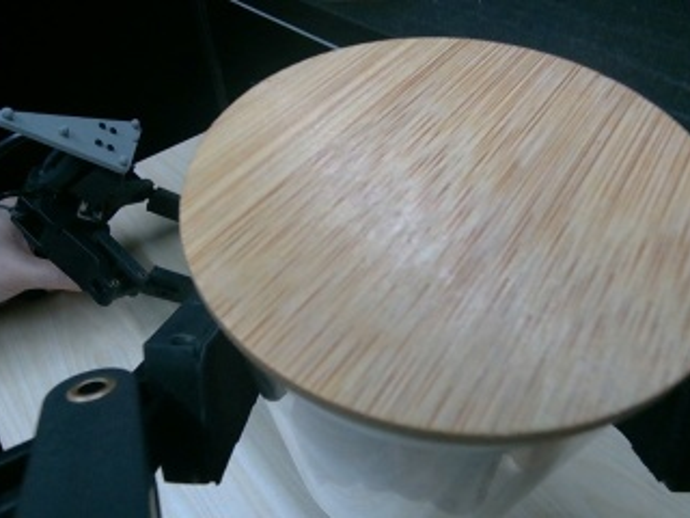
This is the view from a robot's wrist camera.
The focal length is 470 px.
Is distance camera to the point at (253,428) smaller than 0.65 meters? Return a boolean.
True

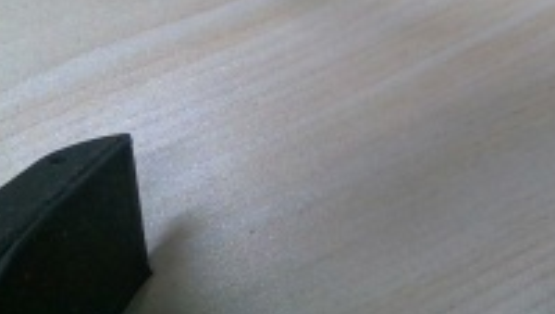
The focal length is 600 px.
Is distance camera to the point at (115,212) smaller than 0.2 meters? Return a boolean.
True

